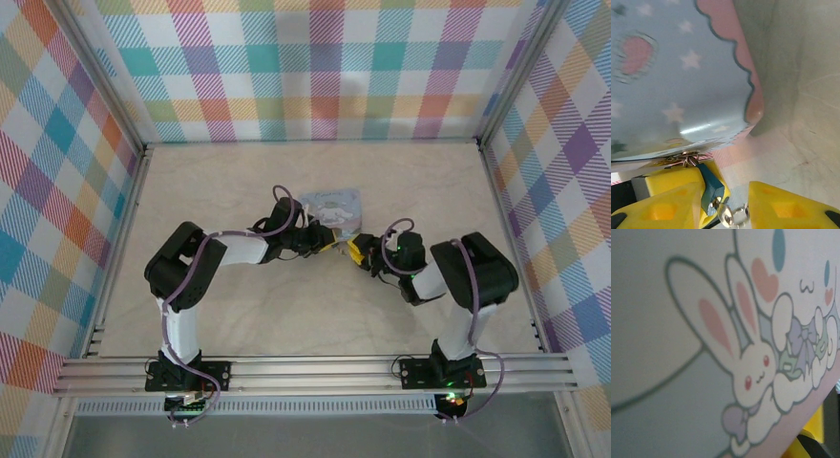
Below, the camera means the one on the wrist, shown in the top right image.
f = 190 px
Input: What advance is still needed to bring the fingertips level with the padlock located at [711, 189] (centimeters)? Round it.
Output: ~2 centimeters
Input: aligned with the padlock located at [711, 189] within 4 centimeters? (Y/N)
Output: Y
